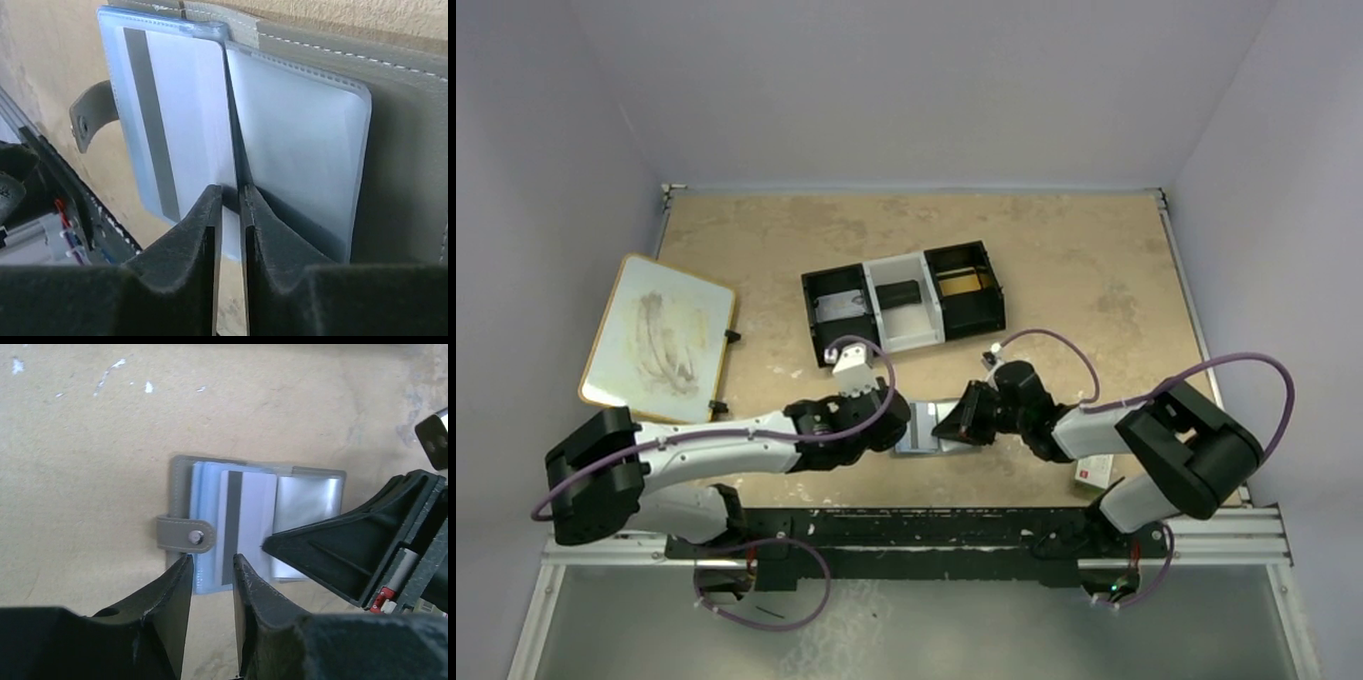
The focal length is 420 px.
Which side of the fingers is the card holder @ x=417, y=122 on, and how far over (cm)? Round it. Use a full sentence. The lateral move that lines the hand up with the card holder @ x=417, y=122 is 4cm right.
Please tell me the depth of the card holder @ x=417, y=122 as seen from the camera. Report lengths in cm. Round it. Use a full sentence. The distance between the lens and the card holder @ x=417, y=122 is 9cm.
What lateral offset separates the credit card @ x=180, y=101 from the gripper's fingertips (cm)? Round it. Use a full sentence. Compared with the fingertips, the credit card @ x=180, y=101 sits off to the side by 2cm left.
